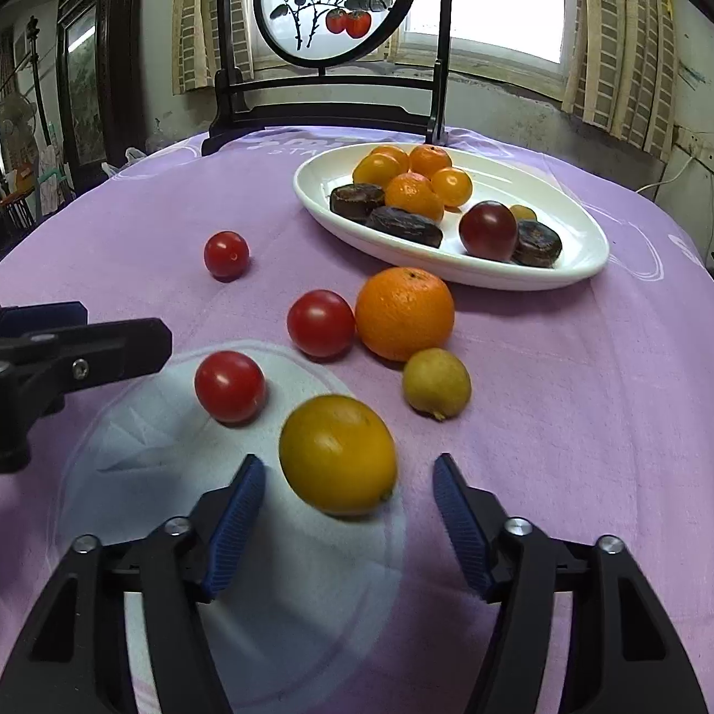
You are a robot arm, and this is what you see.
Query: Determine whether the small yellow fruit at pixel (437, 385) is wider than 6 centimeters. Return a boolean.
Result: false
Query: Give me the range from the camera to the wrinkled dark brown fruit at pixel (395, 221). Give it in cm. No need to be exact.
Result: 17 centimeters
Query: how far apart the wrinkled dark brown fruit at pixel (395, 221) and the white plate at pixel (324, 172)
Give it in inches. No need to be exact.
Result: 5 inches
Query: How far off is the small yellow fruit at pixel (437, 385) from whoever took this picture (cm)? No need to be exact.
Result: 13 centimeters
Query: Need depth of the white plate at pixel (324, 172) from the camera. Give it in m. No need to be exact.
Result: 0.26 meters
